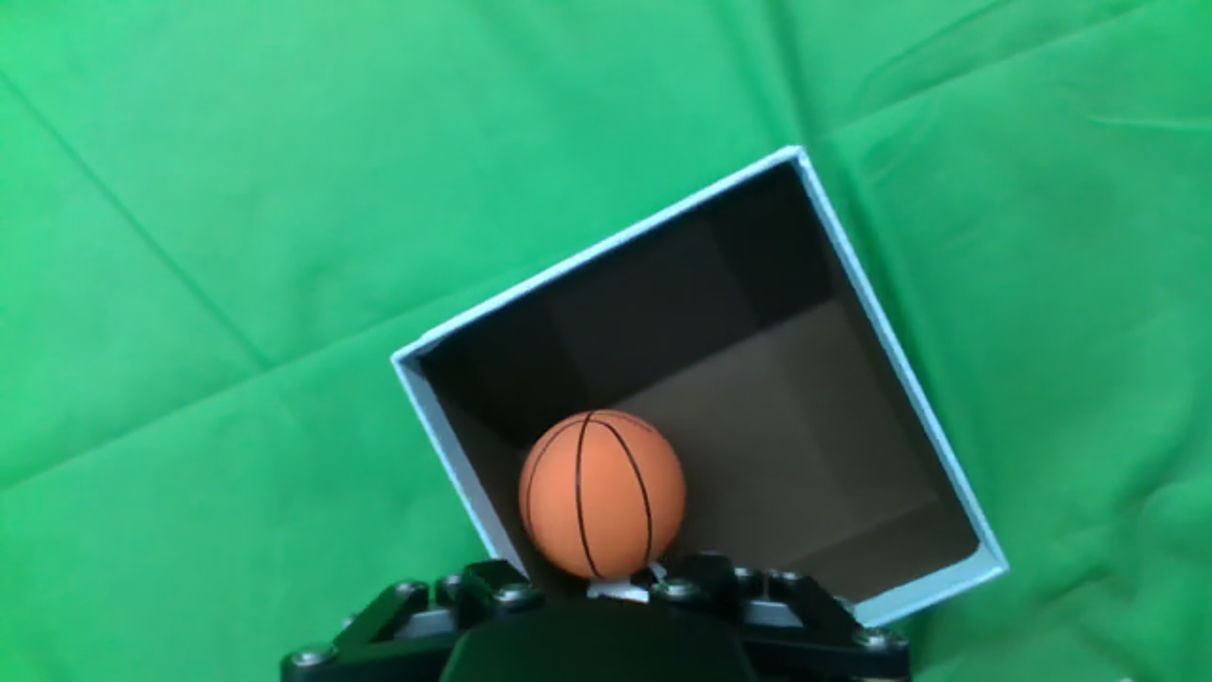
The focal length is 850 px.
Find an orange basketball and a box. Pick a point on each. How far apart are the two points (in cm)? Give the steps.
Orange basketball: pixel (603, 484), depth ≈ 28.3 cm
Box: pixel (705, 324), depth ≈ 33.8 cm
Gap in the image plane ≈ 6.7 cm
Depth gap = 33.8 - 28.3 = 5.5 cm
Total distance = √(gap in the image plane² + depth gap²) = √(6.7² + 5.5²) = 8.7 cm
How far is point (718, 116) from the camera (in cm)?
33.4
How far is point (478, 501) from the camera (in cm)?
29.0
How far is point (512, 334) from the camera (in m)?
0.34
